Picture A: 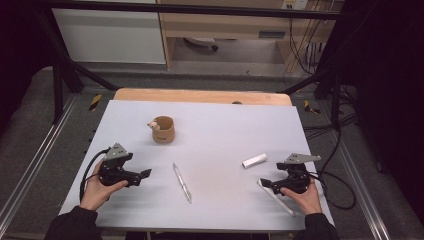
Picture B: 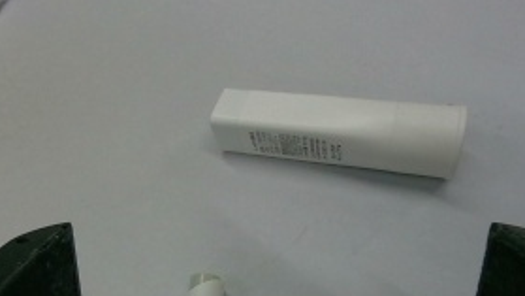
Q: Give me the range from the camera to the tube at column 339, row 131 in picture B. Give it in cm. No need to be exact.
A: about 14 cm
